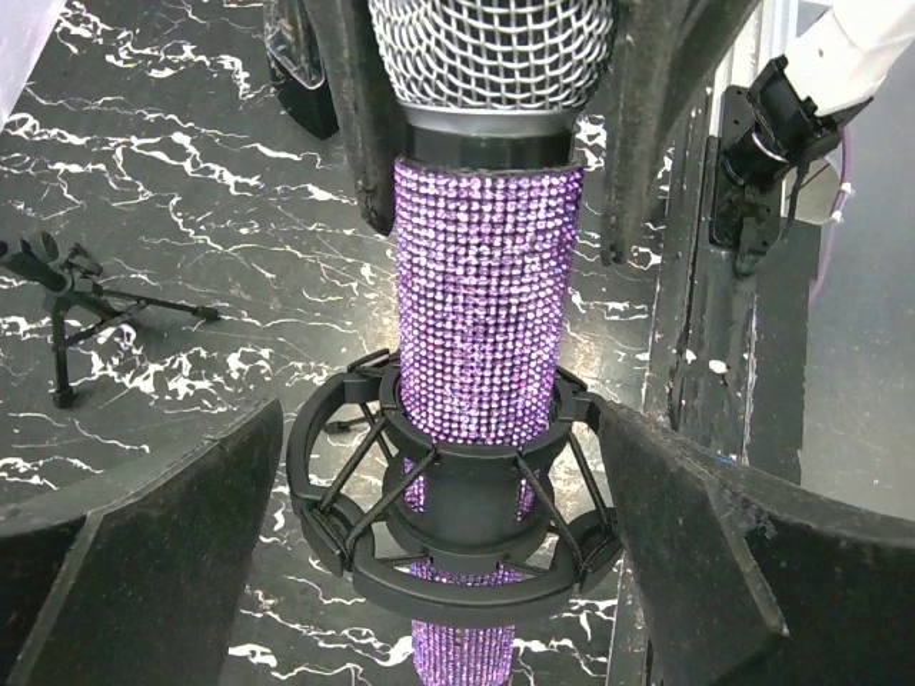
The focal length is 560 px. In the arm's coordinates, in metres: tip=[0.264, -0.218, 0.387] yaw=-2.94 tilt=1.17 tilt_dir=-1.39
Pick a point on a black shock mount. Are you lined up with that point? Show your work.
Black shock mount: pixel (443, 596)
Going straight down, the gripper lands at: (439, 415)
Gap right in the picture ≈ 0.001 m
Gap up in the picture ≈ -0.043 m
Picture right, in the arm's axes = (cos(yaw), sin(yaw)) = (cos(-2.94), sin(-2.94)) = (-0.980, -0.200)
Picture up, in the arm's axes = (-sin(yaw), cos(yaw)) = (0.200, -0.980)
Move = gap right * picture right + gap up * picture up = 0.001 * (-0.980, -0.200) + (-0.043) * (0.200, -0.980) = (-0.010, 0.042) m
Goal = tip + move = (0.264, -0.218) + (-0.010, 0.042) = (0.254, -0.176) m
Distance to move = sqrt((-0.010)^2 + 0.042^2) = 0.043 m
Lined up (within 0.02 m)? 0.043 >= 0.02, so no
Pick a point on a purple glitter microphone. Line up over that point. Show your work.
Purple glitter microphone: pixel (479, 286)
Going straight down, the gripper lands at: (439, 415)
Gap right in the picture ≈ 0.007 m
Gap up in the picture ≈ 0.019 m
Picture right, in the arm's axes = (cos(yaw), sin(yaw)) = (cos(-2.94), sin(-2.94)) = (-0.980, -0.200)
Picture up, in the arm's axes = (-sin(yaw), cos(yaw)) = (0.200, -0.980)
Move = gap right * picture right + gap up * picture up = 0.007 * (-0.980, -0.200) + 0.019 * (0.200, -0.980) = (-0.003, -0.020) m
Goal = tip + move = (0.264, -0.218) + (-0.003, -0.020) = (0.261, -0.238) m
Distance to move = sqrt((-0.003)^2 + (-0.020)^2) = 0.02022 m
Lined up already (within 0.02 m)? 0.02022 >= 0.02, so no
